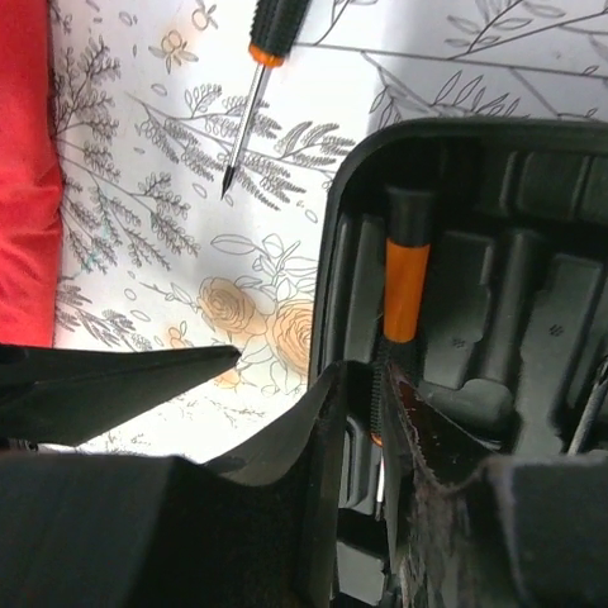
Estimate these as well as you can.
(1) From the wrist camera view, how far is the screwdriver located at (278, 18) from the fingertips? [centimetres]
Solution: 10.4 centimeters
(2) Distance from the jaw tips to the red cloth located at (8, 170) along the approach axis? [centimetres]
Solution: 8.6 centimeters
(3) Does the end effector need a leftward or rightward shift to align with the red cloth located at (8, 170)?
Solution: left
